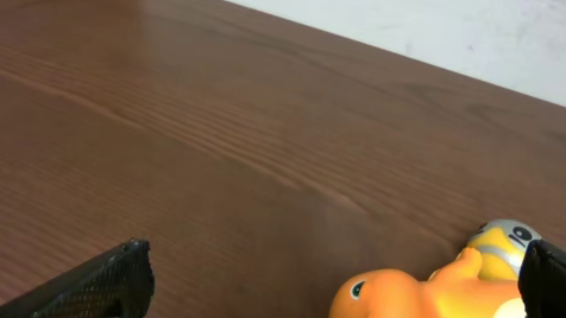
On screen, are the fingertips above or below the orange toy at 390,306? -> above
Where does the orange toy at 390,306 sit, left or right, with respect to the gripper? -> right
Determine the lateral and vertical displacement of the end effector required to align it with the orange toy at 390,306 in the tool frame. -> 1.2 in right / 3.8 in down
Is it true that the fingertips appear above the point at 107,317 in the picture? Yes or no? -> yes
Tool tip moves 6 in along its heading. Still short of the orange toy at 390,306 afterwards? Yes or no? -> no
